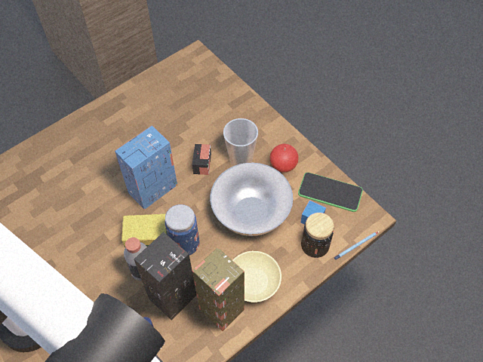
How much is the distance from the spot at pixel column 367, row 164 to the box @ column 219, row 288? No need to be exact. 1.6 metres.
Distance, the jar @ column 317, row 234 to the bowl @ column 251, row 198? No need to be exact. 0.2 metres.
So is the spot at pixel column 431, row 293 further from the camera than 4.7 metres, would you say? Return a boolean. False
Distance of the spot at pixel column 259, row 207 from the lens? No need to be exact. 1.4 metres.
